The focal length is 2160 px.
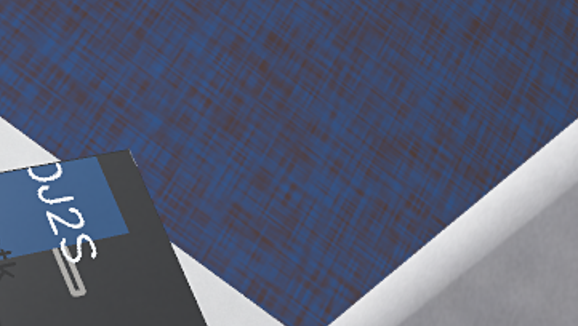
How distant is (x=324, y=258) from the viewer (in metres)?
1.67

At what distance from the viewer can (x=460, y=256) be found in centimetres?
28.0

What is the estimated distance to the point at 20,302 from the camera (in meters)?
0.59

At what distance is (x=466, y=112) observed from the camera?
1.83 metres

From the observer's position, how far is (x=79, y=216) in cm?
61.5
